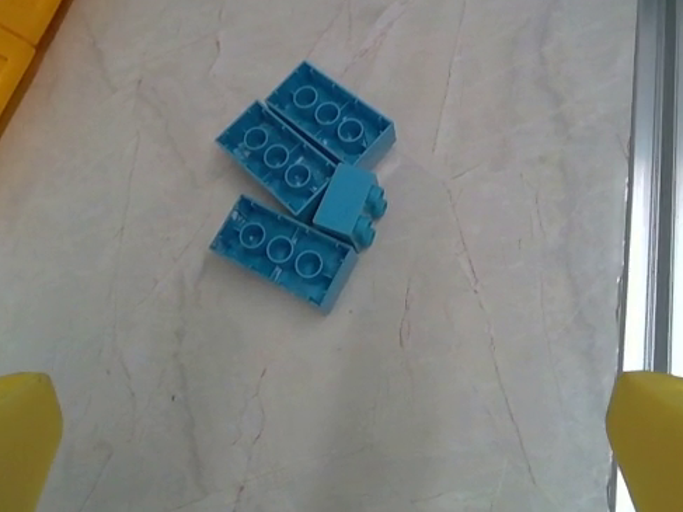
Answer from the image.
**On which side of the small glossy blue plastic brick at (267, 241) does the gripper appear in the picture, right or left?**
right

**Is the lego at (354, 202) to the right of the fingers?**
Yes.

